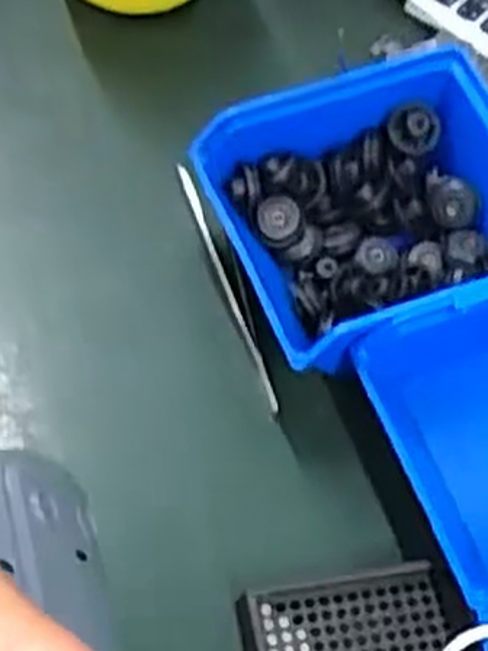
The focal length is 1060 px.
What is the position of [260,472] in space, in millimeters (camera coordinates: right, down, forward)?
(7, 64, 460)

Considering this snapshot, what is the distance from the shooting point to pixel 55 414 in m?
0.461

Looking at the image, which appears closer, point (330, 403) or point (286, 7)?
point (330, 403)

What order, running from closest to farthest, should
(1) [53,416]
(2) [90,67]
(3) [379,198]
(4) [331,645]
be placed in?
(4) [331,645], (1) [53,416], (3) [379,198], (2) [90,67]

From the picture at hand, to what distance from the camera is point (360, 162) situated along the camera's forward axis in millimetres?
507

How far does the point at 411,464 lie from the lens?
44.4cm

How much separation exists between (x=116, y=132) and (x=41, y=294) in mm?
109

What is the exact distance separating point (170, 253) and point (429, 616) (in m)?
0.202

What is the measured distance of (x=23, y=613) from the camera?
0.736ft

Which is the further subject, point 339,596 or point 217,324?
point 217,324

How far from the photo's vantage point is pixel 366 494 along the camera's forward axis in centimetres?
45.8

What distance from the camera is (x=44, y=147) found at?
1.785 feet

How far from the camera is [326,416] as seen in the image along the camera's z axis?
0.474 meters

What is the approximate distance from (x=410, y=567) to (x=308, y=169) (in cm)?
18.8

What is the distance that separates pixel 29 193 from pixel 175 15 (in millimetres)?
139

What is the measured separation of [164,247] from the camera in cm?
50.5

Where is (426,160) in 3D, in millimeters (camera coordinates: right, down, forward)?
(84, -76, 515)

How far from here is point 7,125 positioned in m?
0.552

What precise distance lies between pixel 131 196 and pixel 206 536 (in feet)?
0.579

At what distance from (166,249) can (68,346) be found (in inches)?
2.68

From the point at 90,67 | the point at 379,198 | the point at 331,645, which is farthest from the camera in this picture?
the point at 90,67

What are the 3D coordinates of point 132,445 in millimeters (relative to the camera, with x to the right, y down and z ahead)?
(-49, 52, 459)

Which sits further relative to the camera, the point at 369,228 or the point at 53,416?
the point at 369,228
